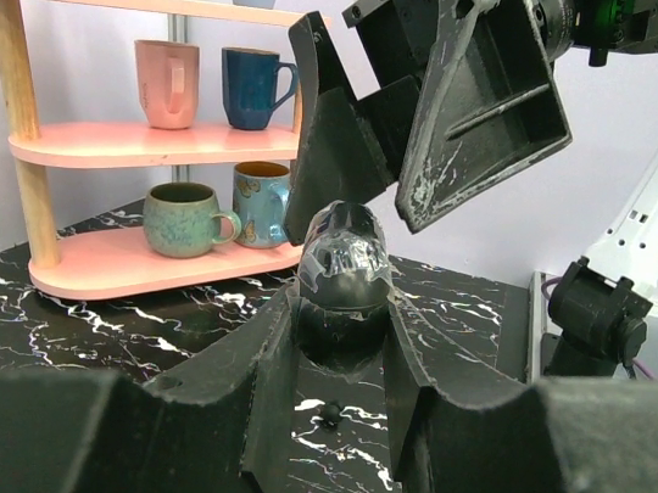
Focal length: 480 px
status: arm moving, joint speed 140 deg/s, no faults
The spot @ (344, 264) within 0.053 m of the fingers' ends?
yes
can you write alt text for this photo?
two black robot grippers near a shiny dark object, with a pink shelf of mugs on a black marbled surface behind them.
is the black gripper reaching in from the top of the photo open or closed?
it looks open
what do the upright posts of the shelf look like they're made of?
they look like they're made of light wood.
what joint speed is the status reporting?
the status reports a joint speed of 140 deg/s.
